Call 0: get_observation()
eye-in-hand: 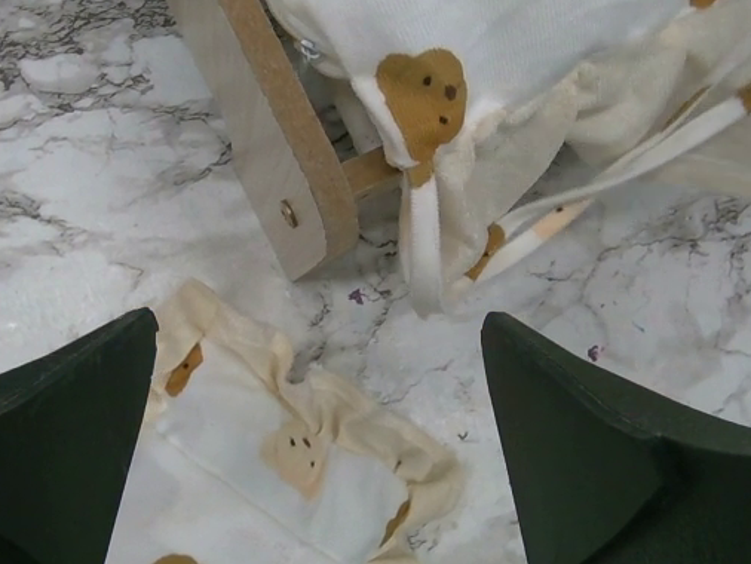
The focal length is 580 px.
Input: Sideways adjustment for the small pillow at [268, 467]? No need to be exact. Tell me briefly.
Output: Around 3 centimeters left.
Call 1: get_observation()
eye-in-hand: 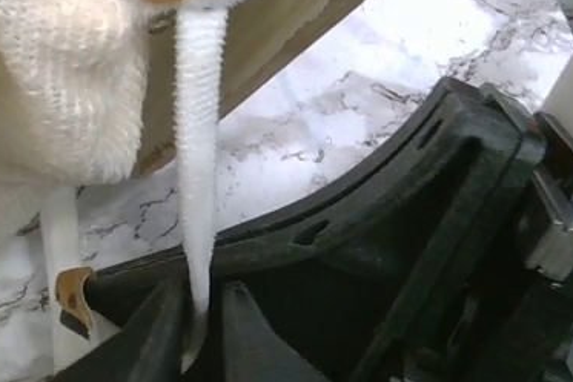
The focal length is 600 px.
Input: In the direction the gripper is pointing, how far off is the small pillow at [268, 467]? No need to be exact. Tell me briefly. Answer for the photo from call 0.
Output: The small pillow at [268, 467]: 1 centimeter.
